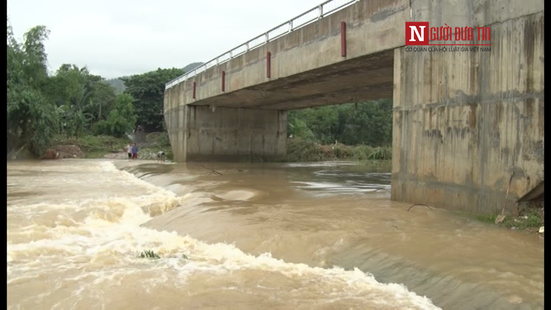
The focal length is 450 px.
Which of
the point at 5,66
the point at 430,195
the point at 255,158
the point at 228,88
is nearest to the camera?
the point at 5,66

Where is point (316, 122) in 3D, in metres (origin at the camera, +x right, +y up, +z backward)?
(4.54, 3.60, -49.66)

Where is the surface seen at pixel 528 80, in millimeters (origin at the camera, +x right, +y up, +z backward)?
(3902, 1155, -6918)

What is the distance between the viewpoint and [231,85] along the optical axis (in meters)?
18.8

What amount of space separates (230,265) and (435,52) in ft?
19.2

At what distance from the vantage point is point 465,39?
322 inches

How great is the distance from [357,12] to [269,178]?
22.7 ft

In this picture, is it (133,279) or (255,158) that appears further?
(255,158)

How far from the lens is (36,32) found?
29.9 m

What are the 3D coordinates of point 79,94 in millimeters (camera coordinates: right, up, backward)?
(-19677, 6033, -45094)

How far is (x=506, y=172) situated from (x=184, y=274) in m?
5.27

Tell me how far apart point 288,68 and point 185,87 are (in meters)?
11.7

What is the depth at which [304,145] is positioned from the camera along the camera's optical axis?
3041 cm

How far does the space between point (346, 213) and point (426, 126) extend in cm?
246

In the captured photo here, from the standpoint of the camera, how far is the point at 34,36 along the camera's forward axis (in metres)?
29.9

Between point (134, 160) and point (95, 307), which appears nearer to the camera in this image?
point (95, 307)

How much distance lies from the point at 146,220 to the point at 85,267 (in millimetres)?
3660

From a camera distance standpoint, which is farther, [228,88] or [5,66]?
[228,88]

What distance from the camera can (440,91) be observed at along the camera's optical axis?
8680 mm

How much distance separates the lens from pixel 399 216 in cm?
797

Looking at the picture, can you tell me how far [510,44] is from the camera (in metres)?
7.32

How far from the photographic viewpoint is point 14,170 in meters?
21.1

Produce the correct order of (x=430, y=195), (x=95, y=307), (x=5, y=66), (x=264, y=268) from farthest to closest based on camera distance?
(x=430, y=195), (x=264, y=268), (x=95, y=307), (x=5, y=66)
